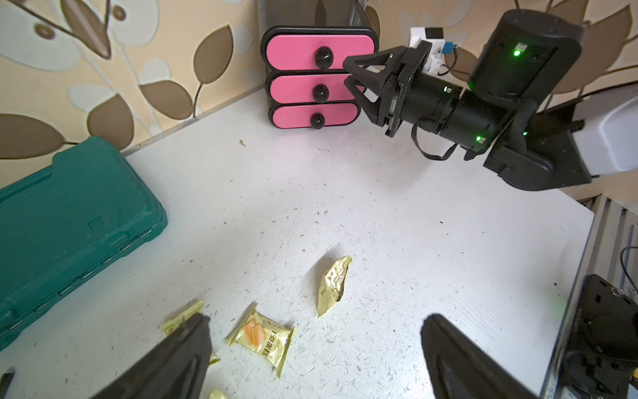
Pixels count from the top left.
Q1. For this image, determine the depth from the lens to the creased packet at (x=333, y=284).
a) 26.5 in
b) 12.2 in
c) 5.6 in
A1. b) 12.2 in

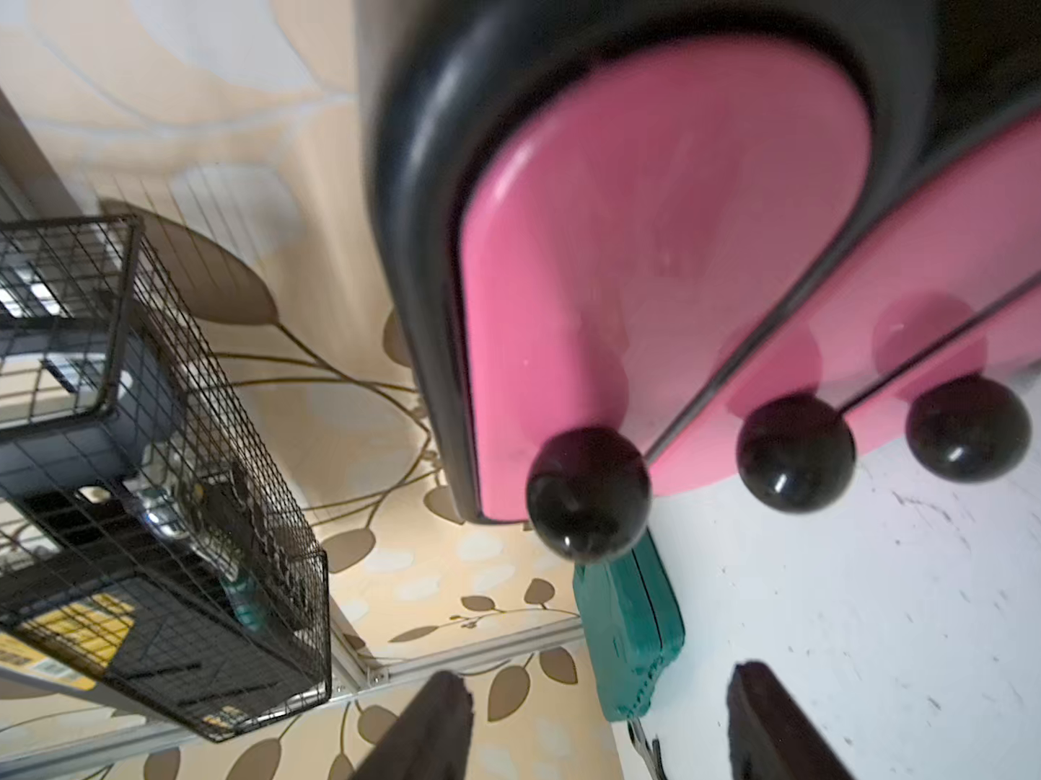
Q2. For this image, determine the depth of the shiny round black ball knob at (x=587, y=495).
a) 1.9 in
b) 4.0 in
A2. b) 4.0 in

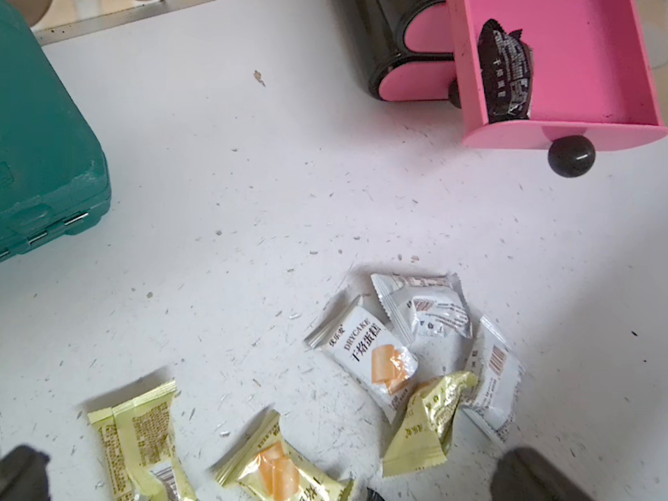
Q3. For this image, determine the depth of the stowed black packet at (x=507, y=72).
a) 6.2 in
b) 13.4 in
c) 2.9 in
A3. b) 13.4 in

